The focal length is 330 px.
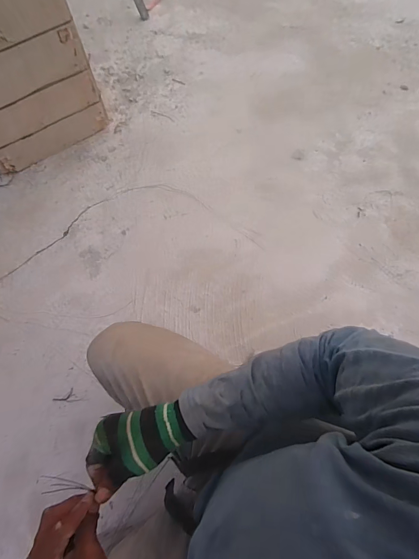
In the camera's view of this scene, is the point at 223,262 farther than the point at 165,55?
No

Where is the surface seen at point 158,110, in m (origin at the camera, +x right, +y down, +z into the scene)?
(-0.178, -0.590, 1.152)

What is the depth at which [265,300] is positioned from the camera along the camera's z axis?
91.5 centimetres

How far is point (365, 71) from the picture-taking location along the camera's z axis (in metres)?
1.243

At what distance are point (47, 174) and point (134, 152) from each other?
0.283 metres

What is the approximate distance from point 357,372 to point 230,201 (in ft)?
2.605

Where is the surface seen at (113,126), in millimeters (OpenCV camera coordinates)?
(-329, -523, 1129)

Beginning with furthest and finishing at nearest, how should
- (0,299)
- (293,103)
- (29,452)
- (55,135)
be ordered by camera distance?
(293,103), (55,135), (0,299), (29,452)

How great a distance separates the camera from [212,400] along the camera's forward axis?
1.316ft

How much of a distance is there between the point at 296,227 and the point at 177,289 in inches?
15.59

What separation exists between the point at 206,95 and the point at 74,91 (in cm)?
45.6

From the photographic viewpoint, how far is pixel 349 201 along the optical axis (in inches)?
40.25

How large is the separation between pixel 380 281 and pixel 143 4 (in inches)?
54.09

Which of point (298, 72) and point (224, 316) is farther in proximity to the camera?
point (298, 72)

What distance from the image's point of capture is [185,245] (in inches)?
38.45

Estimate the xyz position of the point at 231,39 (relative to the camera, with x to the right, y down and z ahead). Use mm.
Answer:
(84, -933, 1280)

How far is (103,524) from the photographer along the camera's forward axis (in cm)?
74.3

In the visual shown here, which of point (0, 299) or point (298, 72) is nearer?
point (0, 299)

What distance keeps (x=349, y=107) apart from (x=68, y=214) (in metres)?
1.024

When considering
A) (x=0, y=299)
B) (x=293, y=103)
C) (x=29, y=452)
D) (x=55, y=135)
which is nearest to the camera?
(x=29, y=452)

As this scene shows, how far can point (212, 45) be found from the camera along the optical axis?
1.273 m

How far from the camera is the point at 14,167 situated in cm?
103.8

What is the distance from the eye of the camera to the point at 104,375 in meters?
0.598
